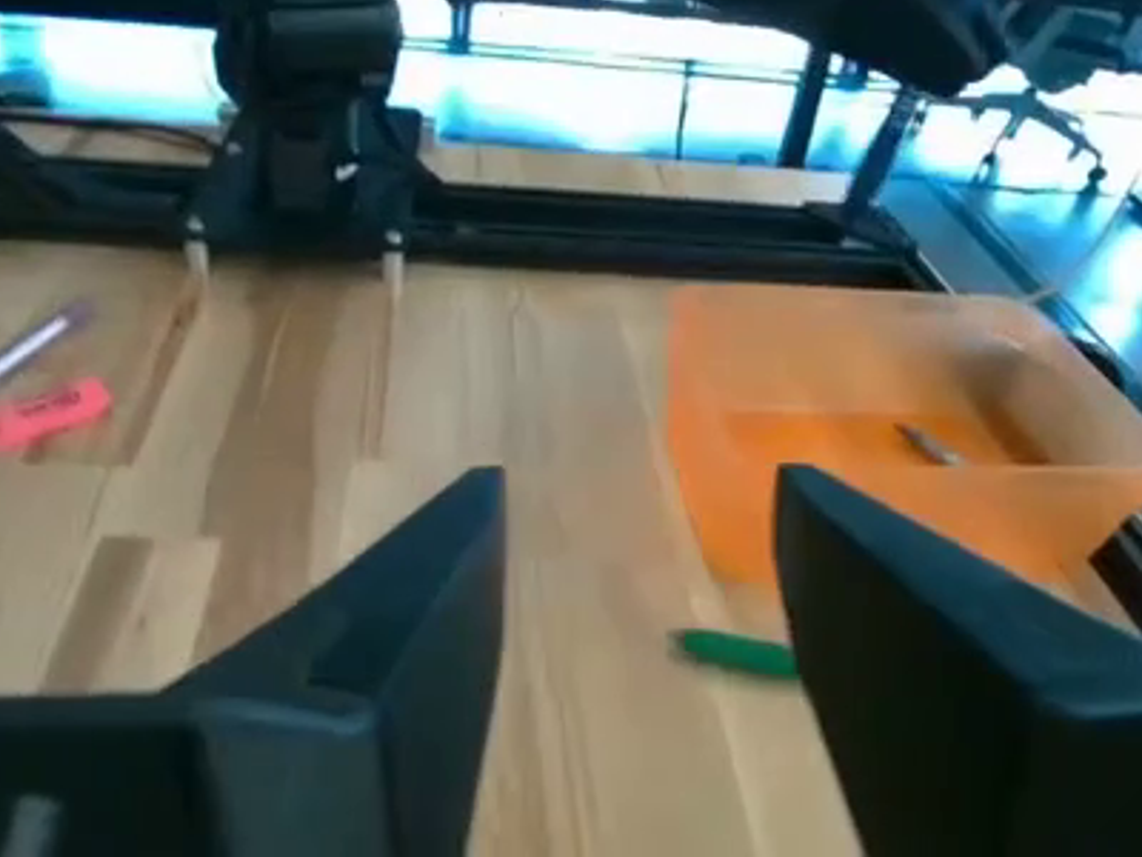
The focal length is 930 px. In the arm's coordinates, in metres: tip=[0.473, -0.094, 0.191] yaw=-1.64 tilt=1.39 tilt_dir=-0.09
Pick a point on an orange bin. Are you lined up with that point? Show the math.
Orange bin: pixel (812, 369)
Where the gripper would land, going straight down: below the image
Error right in the image ~ 0.133 m
Error up in the image ~ 0.300 m
Image right, in the arm's axes = (cos(yaw), sin(yaw)) = (cos(-1.64), sin(-1.64)) = (-0.069, -0.998)
Image up, in the arm's axes = (-sin(yaw), cos(yaw)) = (0.998, -0.069)
Move = error right * image right + error up * image up = 0.133 * (-0.069, -0.998) + 0.300 * (0.998, -0.069) = (0.290, -0.153) m
Goal = tip + move = (0.473, -0.094) + (0.290, -0.153) = (0.763, -0.247) m
Length of the move = sqrt(0.290**2 + (-0.153)**2) = 0.328 m
Lined up (within 0.02 m)? 0.328 >= 0.02, so no
